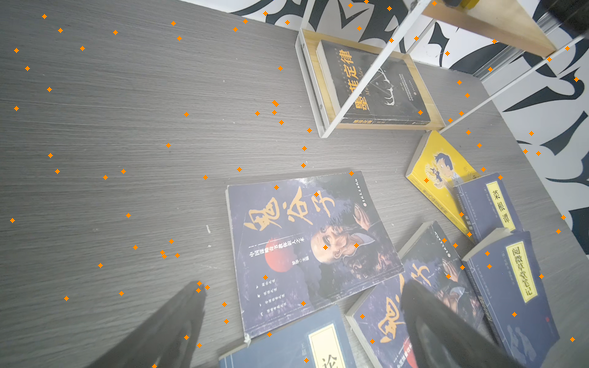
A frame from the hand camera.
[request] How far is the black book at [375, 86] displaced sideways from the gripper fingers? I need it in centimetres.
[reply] right 13.8
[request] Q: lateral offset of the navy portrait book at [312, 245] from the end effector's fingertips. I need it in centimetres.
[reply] right 1.6
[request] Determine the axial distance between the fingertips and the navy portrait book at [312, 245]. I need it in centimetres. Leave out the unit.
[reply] 13.5
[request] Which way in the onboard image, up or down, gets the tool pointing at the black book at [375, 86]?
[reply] up
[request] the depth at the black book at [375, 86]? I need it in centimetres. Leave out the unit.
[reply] 37.2
